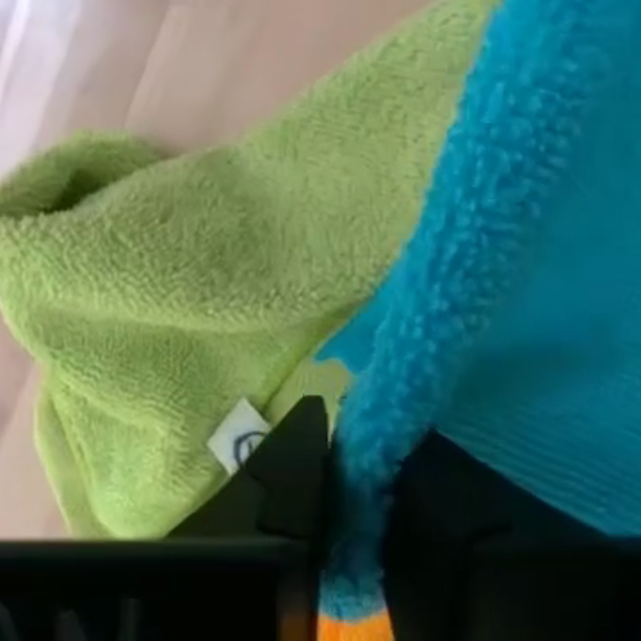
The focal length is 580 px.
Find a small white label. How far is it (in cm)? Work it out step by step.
Location: (237, 437)
Opposite edges: (219, 460), (258, 411)
Apparent size = sqrt((258 - 219)^2 + (460 - 411)^2) = 63 px
Actual size ≈ 2.0 cm
Distance = focal length * actual size / apparent size = 580 * 2.0 / 63 = 18.4 cm
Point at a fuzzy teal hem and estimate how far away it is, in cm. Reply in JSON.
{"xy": [421, 373], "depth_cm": 7.7}
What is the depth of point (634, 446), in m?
0.116
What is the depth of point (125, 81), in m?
0.231
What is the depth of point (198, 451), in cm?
18.3
